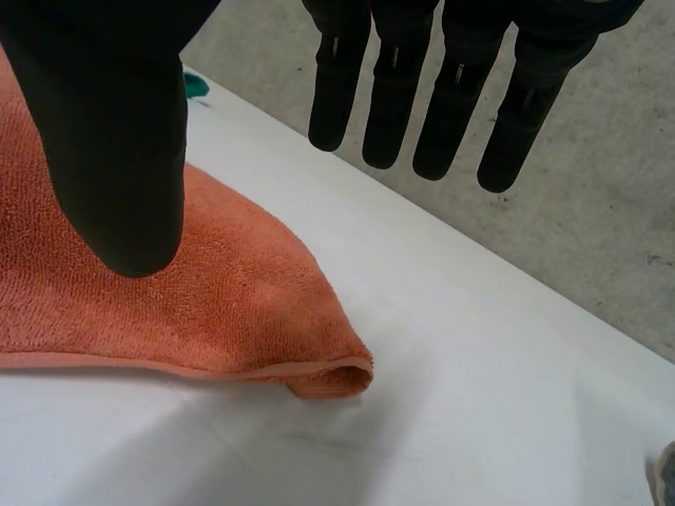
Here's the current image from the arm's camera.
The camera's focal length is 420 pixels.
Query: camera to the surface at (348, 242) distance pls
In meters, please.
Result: 0.431 m.
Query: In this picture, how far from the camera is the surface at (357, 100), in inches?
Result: I'd say 27.5 in.
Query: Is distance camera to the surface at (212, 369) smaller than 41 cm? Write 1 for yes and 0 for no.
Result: 1
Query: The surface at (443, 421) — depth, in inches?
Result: About 10.2 in.
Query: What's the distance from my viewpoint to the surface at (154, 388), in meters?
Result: Approximately 0.196 m.
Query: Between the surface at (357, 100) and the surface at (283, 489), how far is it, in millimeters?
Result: Best guess: 631 mm.
